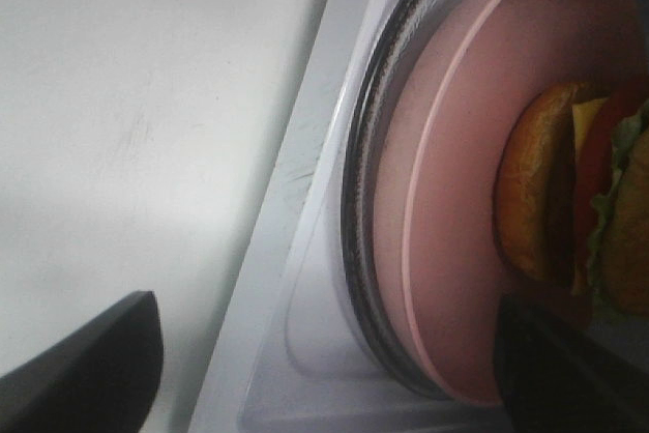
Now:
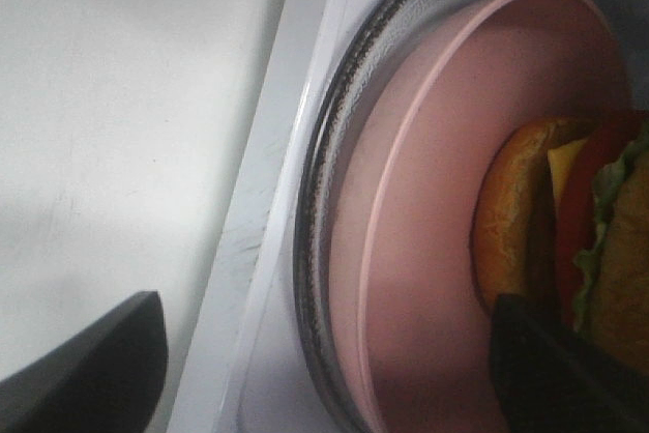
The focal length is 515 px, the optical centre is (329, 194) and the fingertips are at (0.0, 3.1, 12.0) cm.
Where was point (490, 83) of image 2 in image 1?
[521, 46]
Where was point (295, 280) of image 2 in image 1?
[342, 207]
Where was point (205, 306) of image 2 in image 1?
[258, 228]
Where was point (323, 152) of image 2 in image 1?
[373, 93]
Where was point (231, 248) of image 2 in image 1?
[284, 178]
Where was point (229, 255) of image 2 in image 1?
[281, 184]
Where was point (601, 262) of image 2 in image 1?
[615, 205]
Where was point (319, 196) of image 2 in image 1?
[367, 132]
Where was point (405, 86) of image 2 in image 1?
[450, 36]
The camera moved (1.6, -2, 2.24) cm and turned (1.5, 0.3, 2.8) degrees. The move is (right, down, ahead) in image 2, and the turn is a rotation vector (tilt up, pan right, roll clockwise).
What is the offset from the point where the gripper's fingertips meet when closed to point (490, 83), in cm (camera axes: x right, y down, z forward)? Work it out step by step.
Match in image 1: (521, 46)
Lens distortion: small
Without the rotation = (521, 46) rotated by (-1.5, -0.3, -2.8) degrees = (509, 52)
Disparity in y = 52 - 83 = -31 px
Pixels from centre = 52 - 194 = -142 px
Depth = (focal length · move down - pixels from centre · move ahead) / disparity = (515 · (-2) - (-142) · 2.24) / (-31) = (-1030 - (-318.08)) / (-31) = -711.92 / (-31) = 23.0 cm
Right of the camera = (x - centre x) · depth / focal length = (490 - 329) · 23.0 / 515 = 7.2 cm
Down from the camera = (y - centre y) · depth / focal length = (83 - 194) · 23.0 / 515 = -5.0 cm
Offset = (right, down, depth) - fingertips = (7.2, -5.0, 23.0) - (0.0, 3.1, 12.0) = (7.2, -8.1, 11.0) cm
Between the fingers? no
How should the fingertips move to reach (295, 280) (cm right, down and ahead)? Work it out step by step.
Match in image 1: (342, 207)
Lens distortion: small
Without the rotation = (342, 207) rotated by (-1.5, -0.3, -2.8) degrees = (340, 220)
Disparity in y = 220 - 280 = -60 px
Pixels from centre = 220 - 194 = 26 px
Depth = (focal length · move down - pixels from centre · move ahead) / disparity = (515 · (-2) - 26 · 2.24) / (-60) = (-1030 - 58.24) / (-60) = -1088.24 / (-60) = 18.1 cm
Right of the camera = (x - centre x) · depth / focal length = (295 - 329) · 18.1 / 515 = -1.2 cm
Down from the camera = (y - centre y) · depth / focal length = (280 - 194) · 18.1 / 515 = 3.0 cm
Offset = (right, down, depth) - fingertips = (-1.2, 3.0, 18.1) - (0.0, 3.1, 12.0) = (-1.2, -0.1, 6.1) cm
Between the fingers? no
